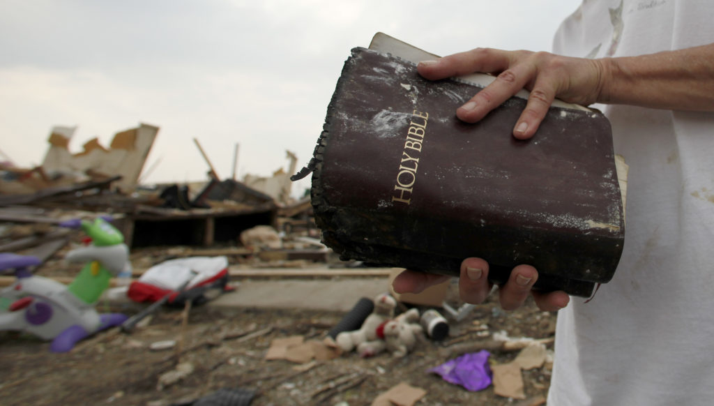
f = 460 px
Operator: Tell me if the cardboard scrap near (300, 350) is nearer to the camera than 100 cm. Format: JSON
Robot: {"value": false}
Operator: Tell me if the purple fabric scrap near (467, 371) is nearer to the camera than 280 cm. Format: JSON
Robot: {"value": true}
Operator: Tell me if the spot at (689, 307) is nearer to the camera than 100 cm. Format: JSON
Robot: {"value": true}
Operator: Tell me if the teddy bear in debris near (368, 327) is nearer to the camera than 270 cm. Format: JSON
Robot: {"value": true}
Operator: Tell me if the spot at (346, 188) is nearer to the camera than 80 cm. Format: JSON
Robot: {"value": true}
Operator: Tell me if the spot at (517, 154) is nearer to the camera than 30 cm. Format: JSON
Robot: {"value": false}
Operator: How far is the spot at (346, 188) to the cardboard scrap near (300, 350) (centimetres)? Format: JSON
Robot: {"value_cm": 118.0}
